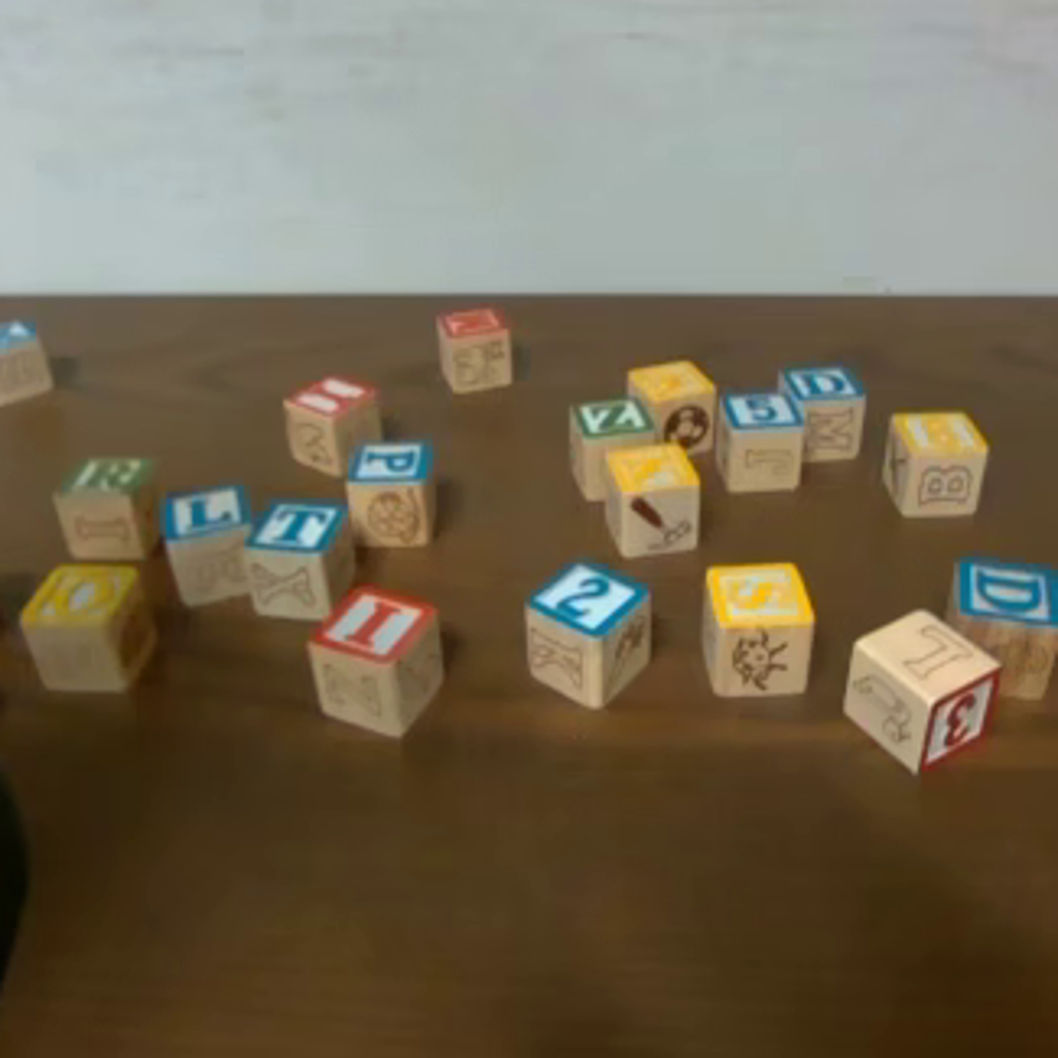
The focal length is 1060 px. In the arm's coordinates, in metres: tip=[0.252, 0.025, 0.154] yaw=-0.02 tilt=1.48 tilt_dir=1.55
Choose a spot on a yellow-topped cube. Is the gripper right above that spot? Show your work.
Yellow-topped cube: pixel (756, 616)
Where the gripper would land: below the image
Error right in the image ≈ 0.056 m
Error up in the image ≈ 0.193 m
Image right, in the arm's axes = (cos(yaw), sin(yaw)) = (cos(-0.02), sin(-0.02)) = (1.000, -0.020)
Image up, in the arm's axes = (-sin(yaw), cos(yaw)) = (0.020, 1.000)
Move = error right · image right + error up · image up = 0.056 · (1.000, -0.020) + 0.193 · (0.020, 1.000) = (0.060, 0.192) m
Goal = tip + move = (0.252, 0.025) + (0.060, 0.192) = (0.312, 0.217) m
Length of the move = √(0.060² + 0.192²) = 0.201 m
Lined up (within 0.02 m)? 0.201 ≥ 0.02, so no
